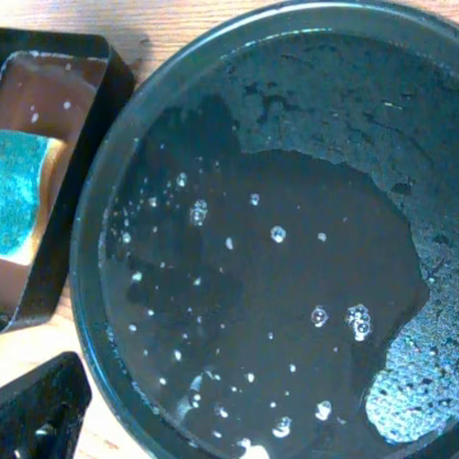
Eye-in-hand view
lateral correction for the teal sponge seen at (12, 191) ... left by 240 millimetres
the small dark rectangular tray seen at (52, 94) forward offset from the gripper tips along the gripper's axis ... 350 millimetres
in-plane offset from the tool axis to the small dark rectangular tray seen at (52, 94) ... left by 225 millimetres, up by 22 millimetres
